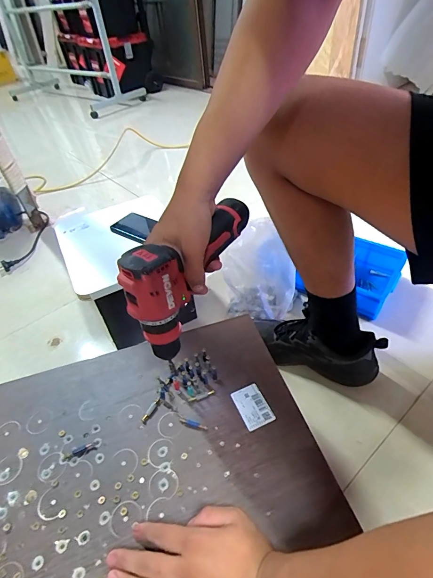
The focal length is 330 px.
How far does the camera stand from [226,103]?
35.4cm

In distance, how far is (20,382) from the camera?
1.702ft

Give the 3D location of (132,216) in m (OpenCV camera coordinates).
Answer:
(-0.200, -0.172, 0.790)

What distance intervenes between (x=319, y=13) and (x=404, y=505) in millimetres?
690

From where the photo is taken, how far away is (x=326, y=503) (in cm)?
37.1

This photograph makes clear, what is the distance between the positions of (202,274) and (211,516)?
256 millimetres

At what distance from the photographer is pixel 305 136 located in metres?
0.417

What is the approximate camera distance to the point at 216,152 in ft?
1.172

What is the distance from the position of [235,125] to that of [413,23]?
88.87 inches

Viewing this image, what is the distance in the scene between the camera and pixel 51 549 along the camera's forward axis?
36.1 centimetres

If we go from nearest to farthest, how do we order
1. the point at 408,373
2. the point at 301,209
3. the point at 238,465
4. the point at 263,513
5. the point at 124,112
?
the point at 263,513 → the point at 238,465 → the point at 301,209 → the point at 408,373 → the point at 124,112

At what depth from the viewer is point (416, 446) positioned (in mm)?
602

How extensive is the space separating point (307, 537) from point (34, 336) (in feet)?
2.607

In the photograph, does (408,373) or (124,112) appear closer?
(408,373)

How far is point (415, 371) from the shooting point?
713 mm

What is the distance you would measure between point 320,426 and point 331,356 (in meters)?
0.136

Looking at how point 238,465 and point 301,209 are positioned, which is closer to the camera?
point 238,465

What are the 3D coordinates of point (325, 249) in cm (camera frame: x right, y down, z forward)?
(17.7, -6.4, 53.8)

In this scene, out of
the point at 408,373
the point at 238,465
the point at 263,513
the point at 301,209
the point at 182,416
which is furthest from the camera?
the point at 408,373

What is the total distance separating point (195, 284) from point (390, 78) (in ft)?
7.718

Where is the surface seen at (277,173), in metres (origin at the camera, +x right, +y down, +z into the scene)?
(0.090, -0.169, 0.488)

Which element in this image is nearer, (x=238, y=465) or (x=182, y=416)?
(x=238, y=465)

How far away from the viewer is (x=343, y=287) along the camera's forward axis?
1.891 feet
